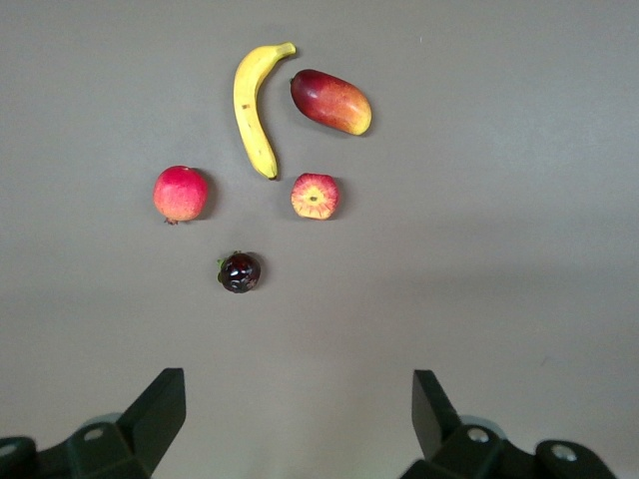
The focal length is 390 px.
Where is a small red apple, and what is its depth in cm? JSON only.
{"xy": [316, 194], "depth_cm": 52.6}
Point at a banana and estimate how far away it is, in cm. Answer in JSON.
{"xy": [261, 60], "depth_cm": 53.4}
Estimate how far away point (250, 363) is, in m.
0.640
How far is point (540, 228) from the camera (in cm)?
57.9
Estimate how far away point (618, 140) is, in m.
0.553
